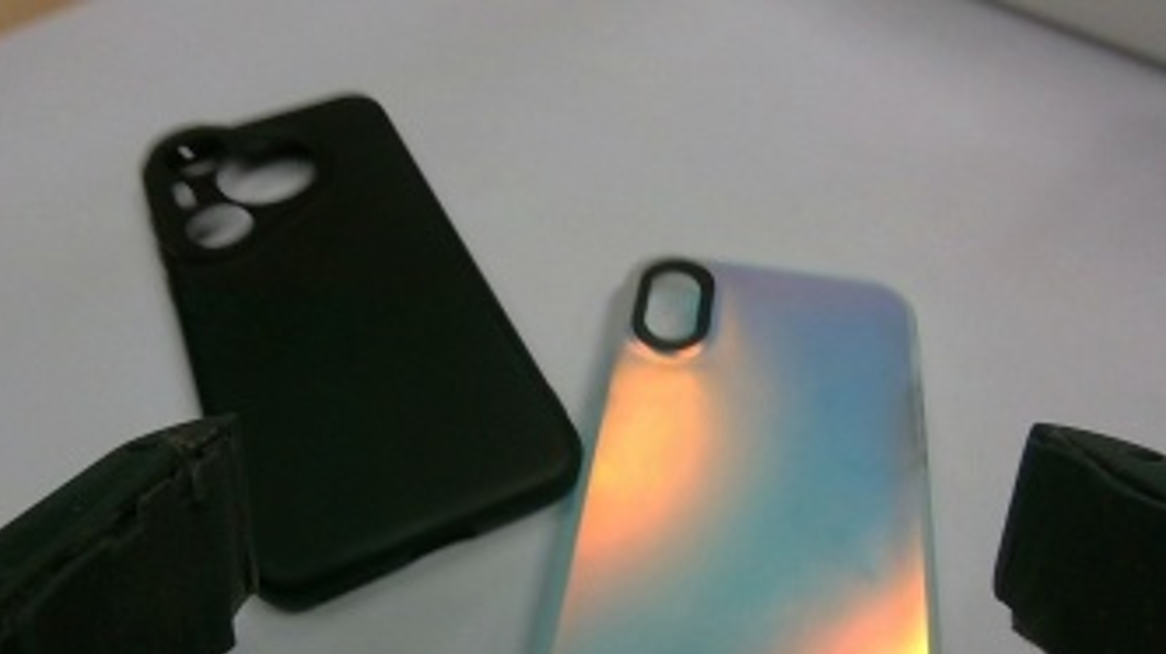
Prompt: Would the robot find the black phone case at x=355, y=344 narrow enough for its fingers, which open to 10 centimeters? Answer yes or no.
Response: yes

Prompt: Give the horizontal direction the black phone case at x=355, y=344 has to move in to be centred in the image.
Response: right

